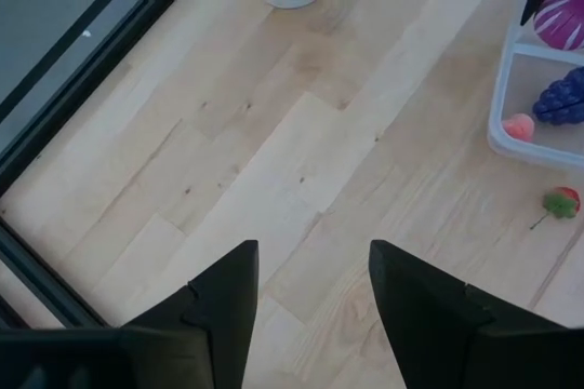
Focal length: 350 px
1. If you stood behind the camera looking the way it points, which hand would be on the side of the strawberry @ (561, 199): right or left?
Right.
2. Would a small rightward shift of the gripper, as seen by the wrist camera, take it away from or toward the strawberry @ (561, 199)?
Toward.
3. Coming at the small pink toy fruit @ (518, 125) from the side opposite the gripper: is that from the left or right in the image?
Right.
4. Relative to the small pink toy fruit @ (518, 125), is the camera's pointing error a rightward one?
No.
